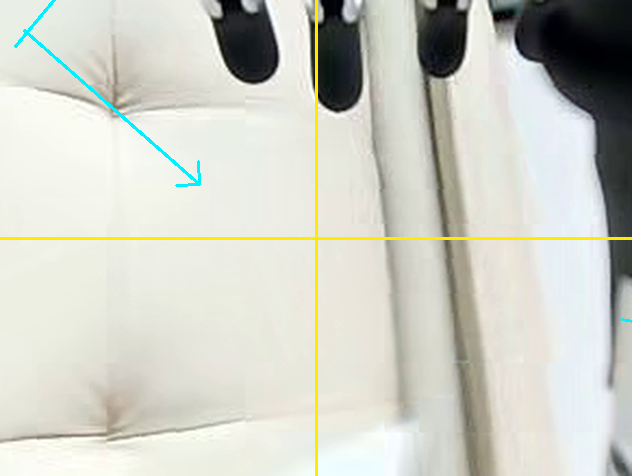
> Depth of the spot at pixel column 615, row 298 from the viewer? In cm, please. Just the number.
7.5
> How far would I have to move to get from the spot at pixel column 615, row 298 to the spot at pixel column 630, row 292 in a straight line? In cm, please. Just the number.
0.4
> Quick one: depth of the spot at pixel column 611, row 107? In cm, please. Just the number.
5.9
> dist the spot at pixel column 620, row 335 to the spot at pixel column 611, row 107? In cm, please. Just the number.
3.1
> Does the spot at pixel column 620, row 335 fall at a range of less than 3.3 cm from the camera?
no
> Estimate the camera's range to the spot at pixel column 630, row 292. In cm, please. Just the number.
7.1
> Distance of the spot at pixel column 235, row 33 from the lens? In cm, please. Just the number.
16.7
